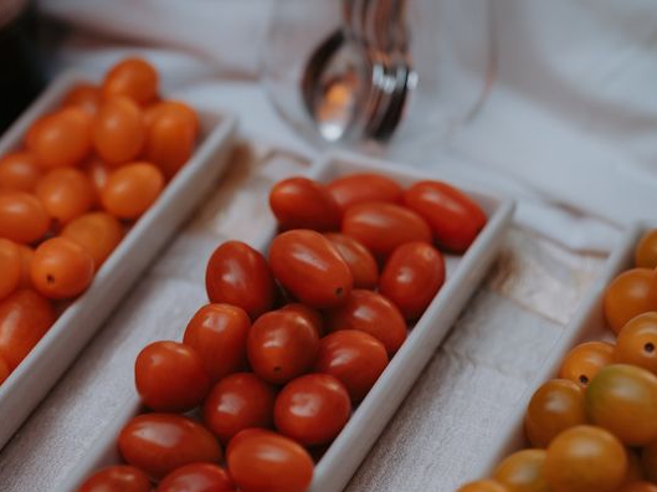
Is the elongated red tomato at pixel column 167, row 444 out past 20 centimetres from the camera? yes
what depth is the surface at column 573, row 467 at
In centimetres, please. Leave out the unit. 47.4
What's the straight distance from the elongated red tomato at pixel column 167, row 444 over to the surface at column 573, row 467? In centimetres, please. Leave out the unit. 11.9
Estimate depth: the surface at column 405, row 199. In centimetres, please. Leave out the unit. 59.9
